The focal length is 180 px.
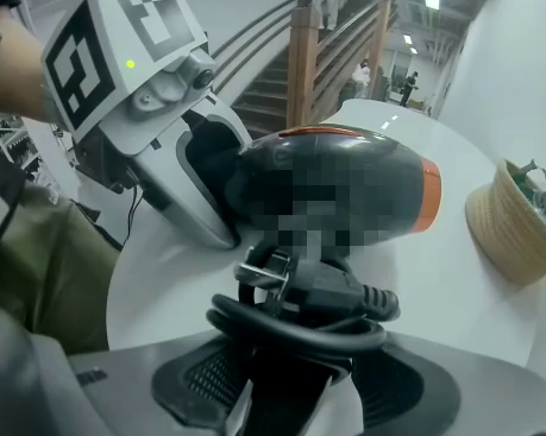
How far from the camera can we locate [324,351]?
55mm

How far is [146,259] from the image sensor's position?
153 mm

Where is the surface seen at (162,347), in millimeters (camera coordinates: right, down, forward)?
(-53, 56, 65)

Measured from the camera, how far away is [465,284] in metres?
0.103

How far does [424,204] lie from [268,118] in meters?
2.094

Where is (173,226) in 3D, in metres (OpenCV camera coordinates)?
(-0.103, 0.007, 0.179)

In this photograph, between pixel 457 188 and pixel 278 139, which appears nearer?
pixel 278 139

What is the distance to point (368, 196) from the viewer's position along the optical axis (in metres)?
0.101

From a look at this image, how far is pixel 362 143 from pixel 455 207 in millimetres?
213

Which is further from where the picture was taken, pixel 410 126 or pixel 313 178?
pixel 410 126

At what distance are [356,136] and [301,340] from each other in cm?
12.2

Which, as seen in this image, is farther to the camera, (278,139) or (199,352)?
(278,139)

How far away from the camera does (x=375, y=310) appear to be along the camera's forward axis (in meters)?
0.077

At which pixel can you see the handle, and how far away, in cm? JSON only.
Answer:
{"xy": [281, 397], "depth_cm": 7.2}

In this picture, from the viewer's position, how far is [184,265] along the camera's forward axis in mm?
145

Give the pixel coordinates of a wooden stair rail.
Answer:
(305,51)

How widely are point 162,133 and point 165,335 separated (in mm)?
137

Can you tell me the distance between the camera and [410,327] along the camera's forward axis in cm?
9.1

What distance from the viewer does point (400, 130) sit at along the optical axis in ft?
1.306
